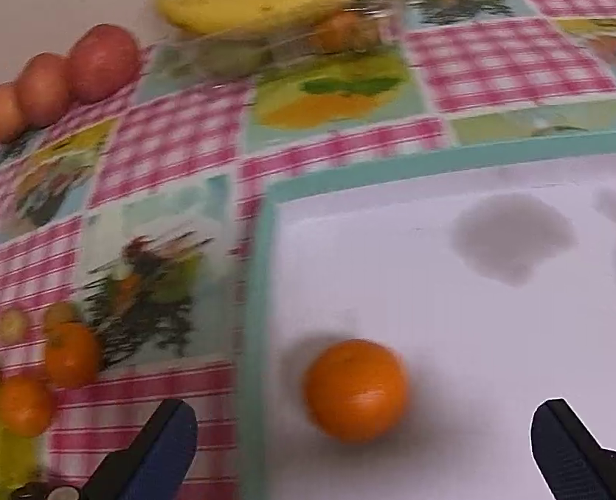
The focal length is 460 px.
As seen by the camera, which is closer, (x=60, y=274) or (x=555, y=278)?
(x=555, y=278)

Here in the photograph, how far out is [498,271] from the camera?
18.9 centimetres

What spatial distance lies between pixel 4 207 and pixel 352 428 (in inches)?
14.76

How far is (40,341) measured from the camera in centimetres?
25.3

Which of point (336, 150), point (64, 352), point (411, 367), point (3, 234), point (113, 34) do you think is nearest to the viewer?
point (411, 367)

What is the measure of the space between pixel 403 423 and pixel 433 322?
0.045 meters

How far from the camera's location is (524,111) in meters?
0.232

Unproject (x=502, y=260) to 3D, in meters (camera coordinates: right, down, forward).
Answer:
(0.088, 0.004, 0.191)

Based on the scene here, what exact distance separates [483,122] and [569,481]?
0.678 feet

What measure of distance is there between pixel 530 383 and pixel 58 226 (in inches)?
12.61

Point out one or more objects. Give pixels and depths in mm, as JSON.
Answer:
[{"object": "orange", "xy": [355, 391], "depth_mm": 147}]

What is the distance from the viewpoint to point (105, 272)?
0.265 m

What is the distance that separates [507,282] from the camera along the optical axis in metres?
0.185

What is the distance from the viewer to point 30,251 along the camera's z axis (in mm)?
303

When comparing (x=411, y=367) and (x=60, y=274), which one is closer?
(x=411, y=367)

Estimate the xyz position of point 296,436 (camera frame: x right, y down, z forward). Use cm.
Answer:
(-0.6, 7.6, 17.5)

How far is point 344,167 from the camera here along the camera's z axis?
0.699ft

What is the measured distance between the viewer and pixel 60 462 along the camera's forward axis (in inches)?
7.93
